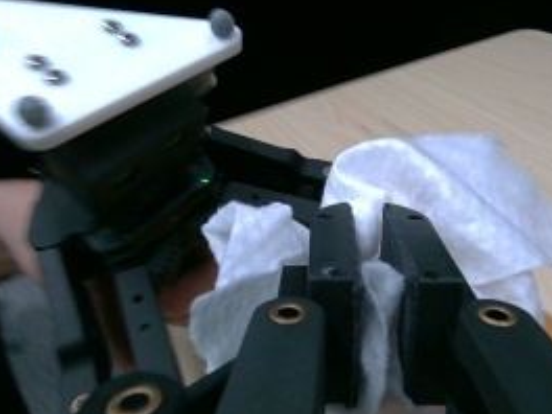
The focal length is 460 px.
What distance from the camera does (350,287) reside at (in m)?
0.074

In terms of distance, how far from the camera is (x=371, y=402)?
0.256 feet

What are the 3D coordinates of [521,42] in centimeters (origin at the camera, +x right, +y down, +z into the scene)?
(32.8, -22.0, 57.5)

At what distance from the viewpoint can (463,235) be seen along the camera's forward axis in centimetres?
9.8

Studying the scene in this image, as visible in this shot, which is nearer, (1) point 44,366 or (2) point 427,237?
(2) point 427,237

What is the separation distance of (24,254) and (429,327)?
6.32 inches

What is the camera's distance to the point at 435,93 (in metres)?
0.498

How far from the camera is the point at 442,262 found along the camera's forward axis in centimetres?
7.7

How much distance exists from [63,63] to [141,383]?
0.096 metres

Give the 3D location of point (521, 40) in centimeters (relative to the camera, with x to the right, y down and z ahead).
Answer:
(33.0, -22.4, 58.0)

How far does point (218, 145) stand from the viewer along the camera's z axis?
6.85 inches

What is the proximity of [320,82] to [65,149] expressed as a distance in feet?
2.123

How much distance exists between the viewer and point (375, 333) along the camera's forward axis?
0.265 feet

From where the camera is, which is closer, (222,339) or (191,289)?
(222,339)

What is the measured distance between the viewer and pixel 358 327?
7.9 cm

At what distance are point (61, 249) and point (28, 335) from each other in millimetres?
1324

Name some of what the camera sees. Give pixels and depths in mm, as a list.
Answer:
- white wipe (431, 201): 101 mm

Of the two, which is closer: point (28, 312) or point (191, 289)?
point (191, 289)
